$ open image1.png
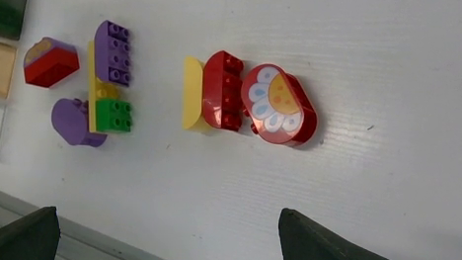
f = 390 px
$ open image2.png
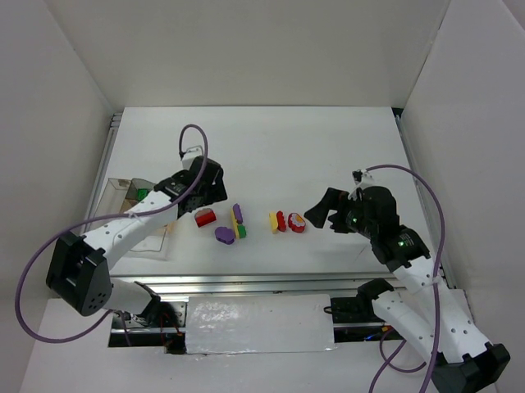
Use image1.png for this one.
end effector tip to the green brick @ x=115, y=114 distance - 26 cm
